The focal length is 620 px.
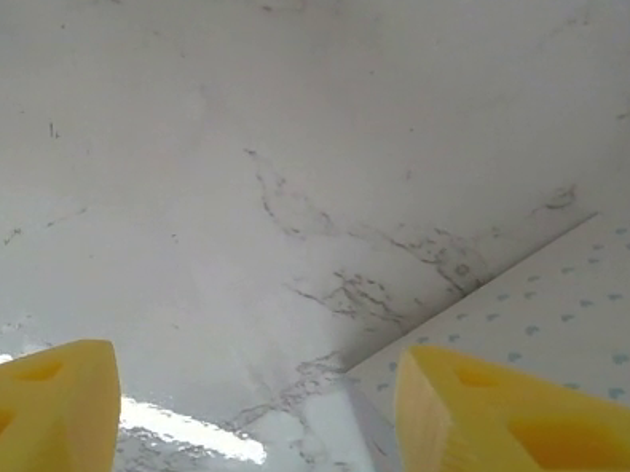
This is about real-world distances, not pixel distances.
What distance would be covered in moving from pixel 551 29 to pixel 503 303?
0.287ft

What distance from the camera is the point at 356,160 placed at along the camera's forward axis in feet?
0.60

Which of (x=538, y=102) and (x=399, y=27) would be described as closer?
(x=399, y=27)

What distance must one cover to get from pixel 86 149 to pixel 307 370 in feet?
0.31

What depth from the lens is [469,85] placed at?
0.19 m

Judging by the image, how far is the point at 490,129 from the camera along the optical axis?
7.88 inches

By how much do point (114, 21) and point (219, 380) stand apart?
0.342 feet

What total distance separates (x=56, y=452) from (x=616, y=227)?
20.0 centimetres

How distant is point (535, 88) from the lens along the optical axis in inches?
7.98

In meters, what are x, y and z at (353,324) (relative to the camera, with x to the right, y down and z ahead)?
(0.011, 0.027, 0.199)

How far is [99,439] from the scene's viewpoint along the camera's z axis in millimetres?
86

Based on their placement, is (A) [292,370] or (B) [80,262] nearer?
(B) [80,262]

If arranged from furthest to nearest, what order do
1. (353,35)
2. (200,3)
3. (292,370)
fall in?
(292,370) → (353,35) → (200,3)

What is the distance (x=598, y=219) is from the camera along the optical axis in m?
0.23

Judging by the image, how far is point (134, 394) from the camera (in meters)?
0.17

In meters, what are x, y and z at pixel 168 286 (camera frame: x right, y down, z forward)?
(-0.040, 0.014, 0.168)

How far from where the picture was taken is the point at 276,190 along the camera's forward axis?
0.17 m

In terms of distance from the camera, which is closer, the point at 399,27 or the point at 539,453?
the point at 539,453

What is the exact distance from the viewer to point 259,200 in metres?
0.17

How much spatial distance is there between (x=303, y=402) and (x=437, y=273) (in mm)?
59

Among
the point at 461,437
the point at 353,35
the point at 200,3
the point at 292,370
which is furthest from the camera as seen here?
the point at 292,370

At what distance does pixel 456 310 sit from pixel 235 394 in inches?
2.96

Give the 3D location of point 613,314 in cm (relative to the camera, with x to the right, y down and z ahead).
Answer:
(8.0, 2.1, 17.9)
